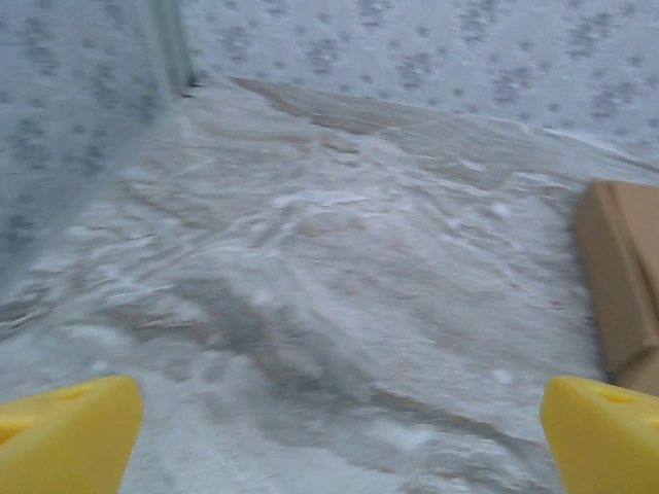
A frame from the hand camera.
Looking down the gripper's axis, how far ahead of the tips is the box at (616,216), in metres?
0.219m.
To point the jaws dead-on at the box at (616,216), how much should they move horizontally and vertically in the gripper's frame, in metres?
Right: 0.211m, down: 0.038m.
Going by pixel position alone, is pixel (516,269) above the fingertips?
Yes.
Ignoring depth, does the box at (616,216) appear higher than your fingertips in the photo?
Yes.
